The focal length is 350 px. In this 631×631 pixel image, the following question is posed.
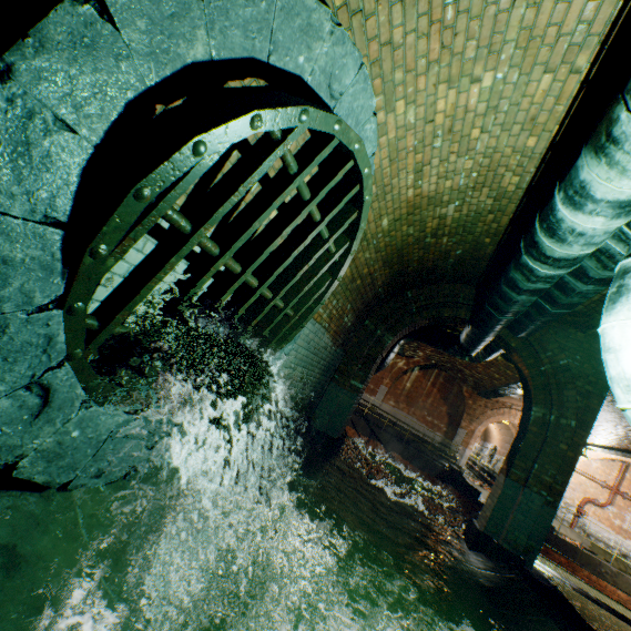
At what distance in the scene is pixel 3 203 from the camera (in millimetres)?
1281

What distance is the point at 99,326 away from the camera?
1.96 metres

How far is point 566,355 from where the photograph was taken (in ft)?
22.5

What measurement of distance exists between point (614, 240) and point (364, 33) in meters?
3.03

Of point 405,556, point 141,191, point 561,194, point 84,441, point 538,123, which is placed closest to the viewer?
point 141,191

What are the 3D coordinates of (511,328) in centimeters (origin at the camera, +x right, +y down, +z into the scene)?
(393, 27, 700)

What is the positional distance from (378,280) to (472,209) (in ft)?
6.92

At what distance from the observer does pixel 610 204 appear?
2530 millimetres

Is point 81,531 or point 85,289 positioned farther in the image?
point 81,531

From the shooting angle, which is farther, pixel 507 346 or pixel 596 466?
pixel 596 466

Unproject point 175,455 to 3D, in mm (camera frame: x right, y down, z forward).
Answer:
(-1179, 1185, 3042)

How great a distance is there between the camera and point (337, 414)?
25.4 feet

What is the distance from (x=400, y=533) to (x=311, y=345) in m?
3.55

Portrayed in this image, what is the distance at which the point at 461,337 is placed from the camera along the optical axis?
338 inches

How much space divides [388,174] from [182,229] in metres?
2.70

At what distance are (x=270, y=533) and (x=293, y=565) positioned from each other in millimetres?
374

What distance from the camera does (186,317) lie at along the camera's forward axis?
255 cm

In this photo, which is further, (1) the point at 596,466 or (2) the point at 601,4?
(1) the point at 596,466

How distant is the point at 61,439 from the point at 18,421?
0.31 m

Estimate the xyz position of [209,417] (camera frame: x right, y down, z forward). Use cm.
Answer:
(-96, 93, 325)

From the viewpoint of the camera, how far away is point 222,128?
1596 millimetres

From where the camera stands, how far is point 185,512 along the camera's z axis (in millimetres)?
2941

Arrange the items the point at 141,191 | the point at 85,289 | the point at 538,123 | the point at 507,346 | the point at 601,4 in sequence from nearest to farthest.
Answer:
1. the point at 141,191
2. the point at 85,289
3. the point at 601,4
4. the point at 538,123
5. the point at 507,346
